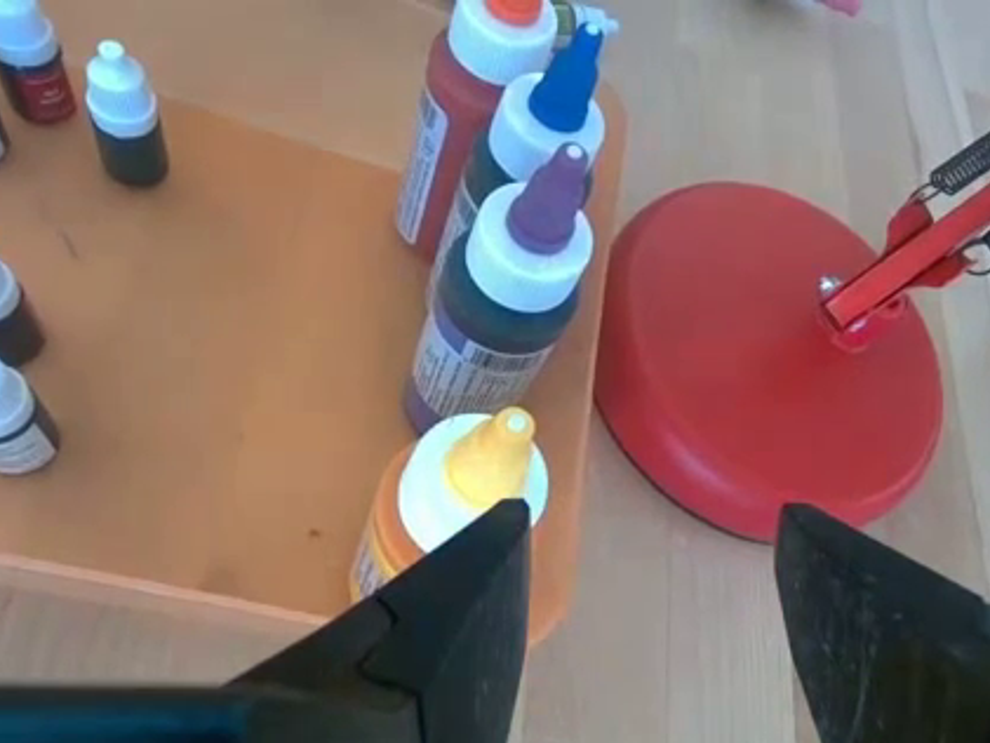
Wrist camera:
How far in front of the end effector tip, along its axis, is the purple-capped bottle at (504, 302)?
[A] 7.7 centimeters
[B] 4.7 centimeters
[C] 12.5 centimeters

A

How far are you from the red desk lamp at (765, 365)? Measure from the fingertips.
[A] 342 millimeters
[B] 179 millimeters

B

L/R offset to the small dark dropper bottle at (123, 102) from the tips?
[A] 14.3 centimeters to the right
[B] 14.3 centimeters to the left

B

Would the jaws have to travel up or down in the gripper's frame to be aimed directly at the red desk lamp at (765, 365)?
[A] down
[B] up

A

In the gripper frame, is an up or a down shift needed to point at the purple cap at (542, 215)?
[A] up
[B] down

A

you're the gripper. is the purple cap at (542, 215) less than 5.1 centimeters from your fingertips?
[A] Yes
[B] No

B

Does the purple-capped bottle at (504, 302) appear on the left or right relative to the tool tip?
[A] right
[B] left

B

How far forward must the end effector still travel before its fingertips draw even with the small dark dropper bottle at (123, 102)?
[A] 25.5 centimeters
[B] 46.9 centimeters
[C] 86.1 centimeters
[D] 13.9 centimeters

D

